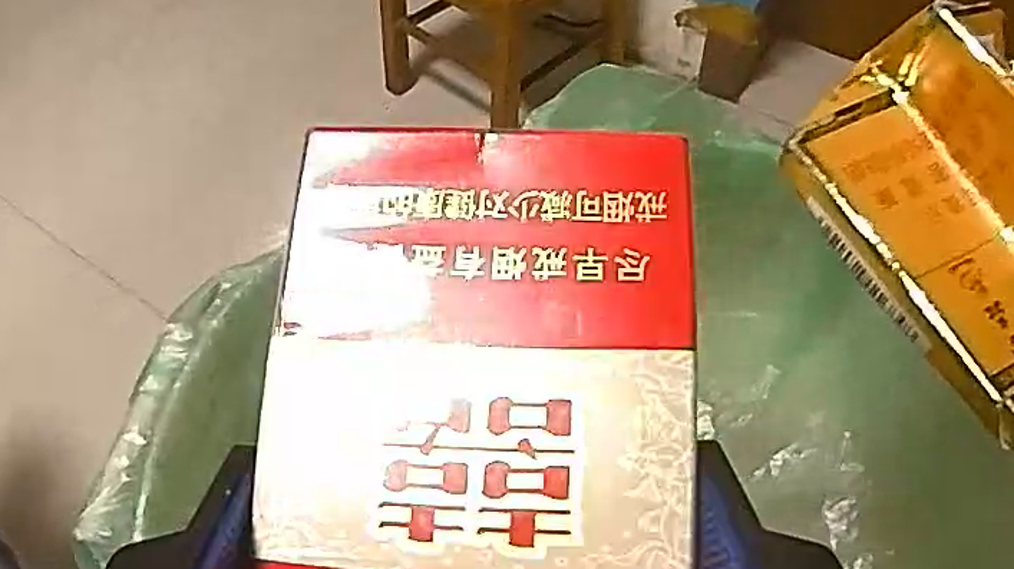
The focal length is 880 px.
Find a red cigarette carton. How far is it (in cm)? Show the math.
Position in the image: (478, 413)
Edges: (258, 452), (693, 461)
Size in pixels = √((693 − 258)² + (461 − 452)²) = 435 px
Real size ≈ 5.3 cm
Distance = focal length × real size ÷ size in pixels = 880 × 5.3 ÷ 435 = 10.7 cm
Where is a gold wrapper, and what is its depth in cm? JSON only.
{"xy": [932, 155], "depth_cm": 13.9}
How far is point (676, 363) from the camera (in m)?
0.105
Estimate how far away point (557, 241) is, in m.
0.112
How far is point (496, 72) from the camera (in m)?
1.125
